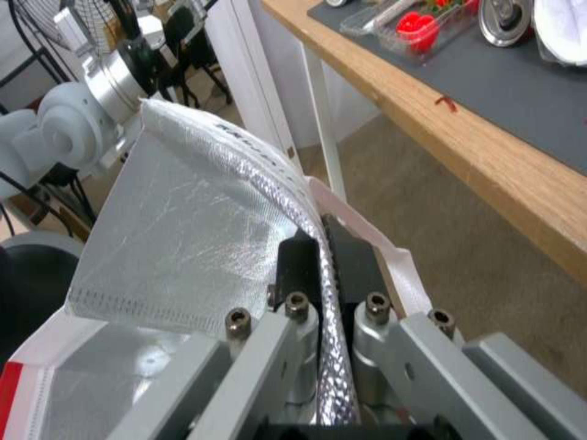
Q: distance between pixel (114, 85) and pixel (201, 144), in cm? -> 35.0 centimetres
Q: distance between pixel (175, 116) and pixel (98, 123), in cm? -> 35.9 centimetres
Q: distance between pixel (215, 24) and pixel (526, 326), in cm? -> 131.0 centimetres
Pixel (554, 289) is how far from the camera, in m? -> 0.843 metres
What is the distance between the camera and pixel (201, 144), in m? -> 0.162 metres
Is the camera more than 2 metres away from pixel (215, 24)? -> no
